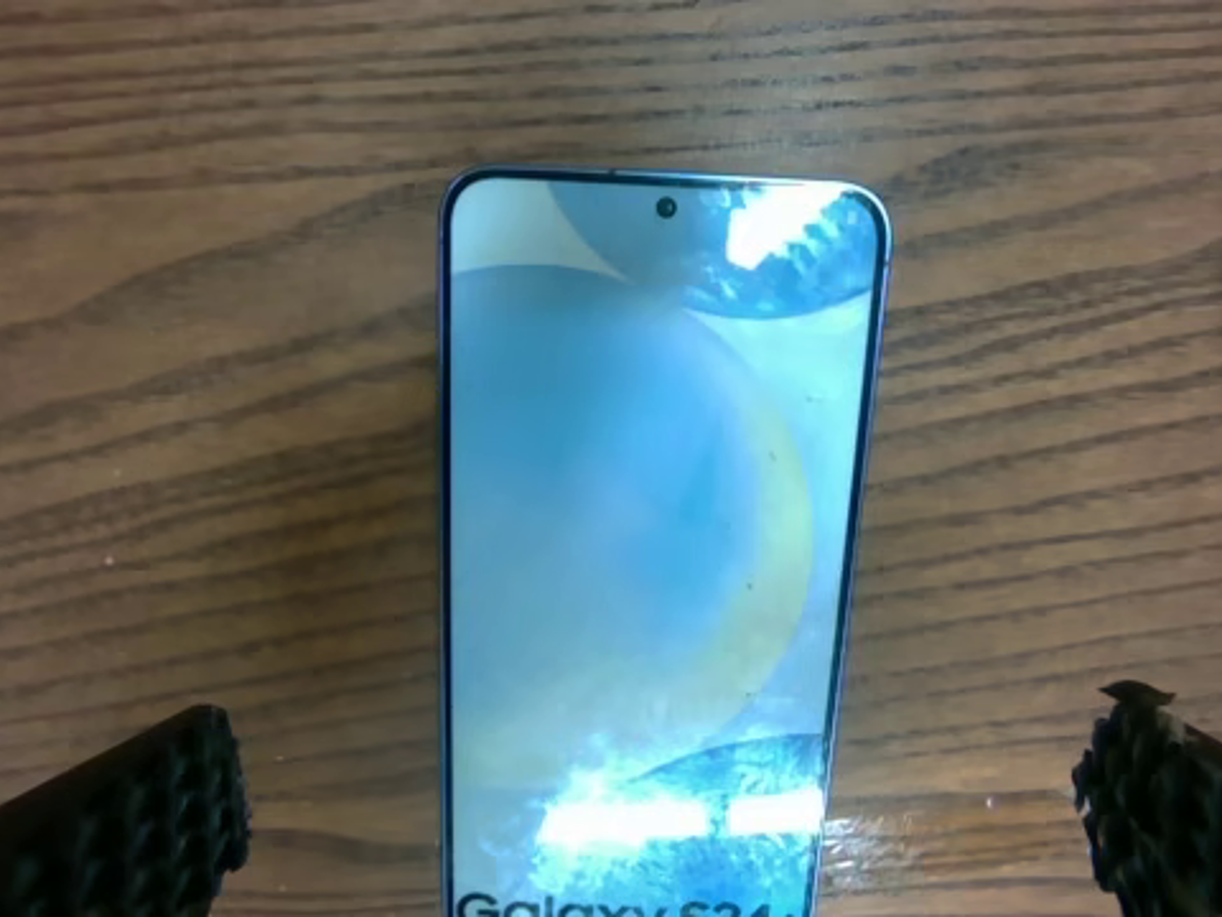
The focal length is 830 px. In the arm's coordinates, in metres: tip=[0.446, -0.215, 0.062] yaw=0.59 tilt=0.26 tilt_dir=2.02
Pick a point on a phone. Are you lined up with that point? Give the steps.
Phone: pixel (665, 296)
Where the gripper would land: (624, 582)
Offset right in the image: about 0.007 m
Offset up in the image: about 0.052 m
Image right, in the arm's axes = (cos(yaw), sin(yaw)) = (cos(0.59), sin(0.59)) = (0.831, 0.556)
Image up, in the arm's axes = (-sin(yaw), cos(yaw)) = (-0.556, 0.831)
Move = offset right * image right + offset up * image up = 0.007 * (0.831, 0.556) + 0.052 * (-0.556, 0.831) = (-0.023, 0.047) m
New position = tip + move = (0.446, -0.215) + (-0.023, 0.047) = (0.423, -0.168) m
Length of the move = sqrt((-0.023)^2 + 0.047^2) = 0.052 m
Lined up (within 0.02 m)? 0.052 >= 0.02, so no
